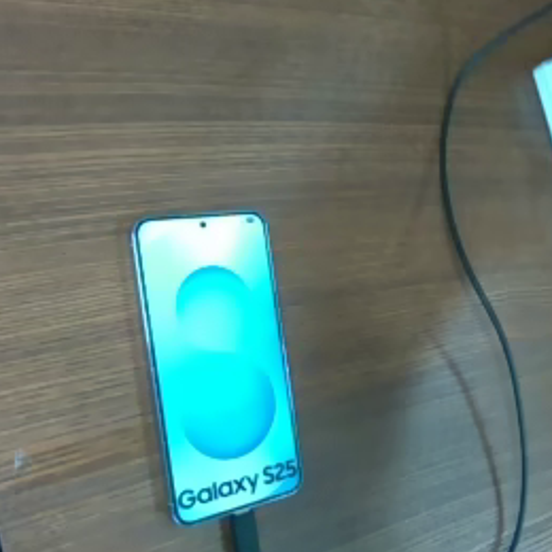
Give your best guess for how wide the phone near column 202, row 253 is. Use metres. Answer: roughly 0.068 metres
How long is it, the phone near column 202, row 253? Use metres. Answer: 0.143 metres.
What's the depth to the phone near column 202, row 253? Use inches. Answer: Estimated at 13.2 inches.
